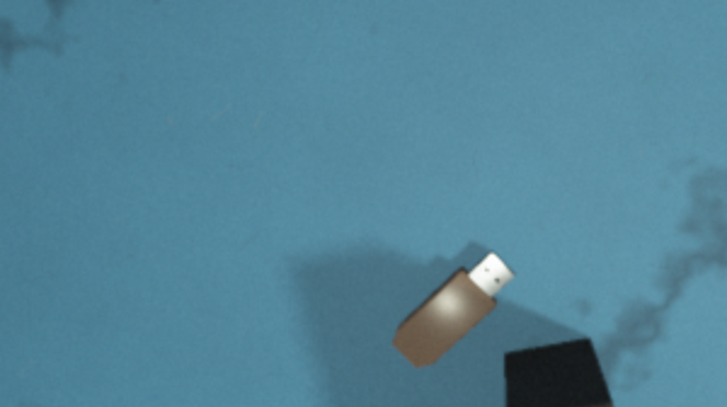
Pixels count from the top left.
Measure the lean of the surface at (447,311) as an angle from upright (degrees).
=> 90
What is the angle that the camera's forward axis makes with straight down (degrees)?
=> 13
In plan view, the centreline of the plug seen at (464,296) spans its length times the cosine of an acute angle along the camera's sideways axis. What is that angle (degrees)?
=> 46
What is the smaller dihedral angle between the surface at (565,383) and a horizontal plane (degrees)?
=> 90
